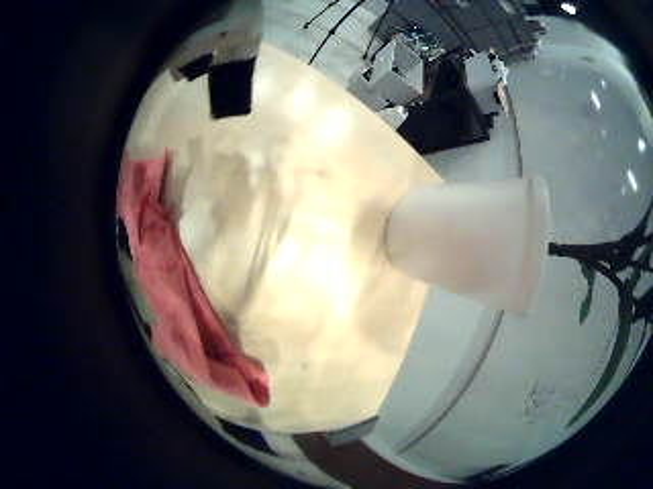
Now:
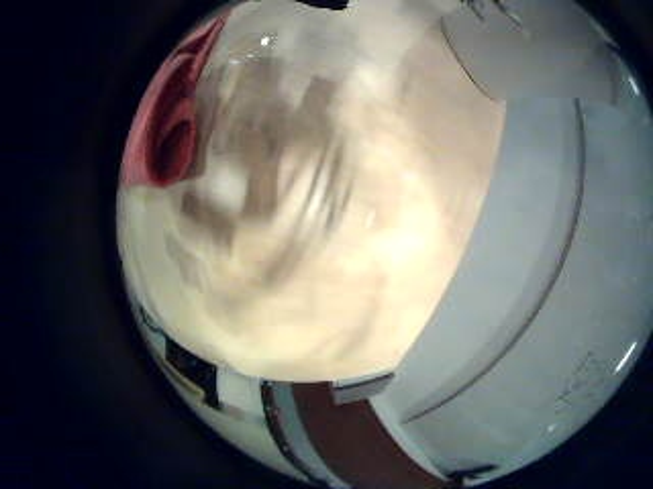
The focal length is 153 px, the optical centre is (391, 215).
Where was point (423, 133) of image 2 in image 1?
[371, 329]
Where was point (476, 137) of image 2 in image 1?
[406, 305]
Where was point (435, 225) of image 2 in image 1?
[382, 355]
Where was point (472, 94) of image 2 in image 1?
[404, 282]
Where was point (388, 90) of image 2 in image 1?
[351, 324]
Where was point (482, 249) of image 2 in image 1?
[434, 315]
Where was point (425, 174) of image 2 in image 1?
[374, 343]
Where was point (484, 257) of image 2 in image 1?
[436, 322]
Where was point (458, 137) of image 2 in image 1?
[392, 316]
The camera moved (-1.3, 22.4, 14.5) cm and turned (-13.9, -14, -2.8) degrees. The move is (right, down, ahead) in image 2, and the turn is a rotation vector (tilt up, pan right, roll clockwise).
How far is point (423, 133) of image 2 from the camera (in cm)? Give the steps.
Match in image 1: (371, 329)
Lens distortion: too large to triangulate
Depth by eye ≈ 13.6 cm
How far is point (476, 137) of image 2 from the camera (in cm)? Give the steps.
Match in image 1: (406, 305)
Lens distortion: too large to triangulate
Depth by eye ≈ 17.2 cm
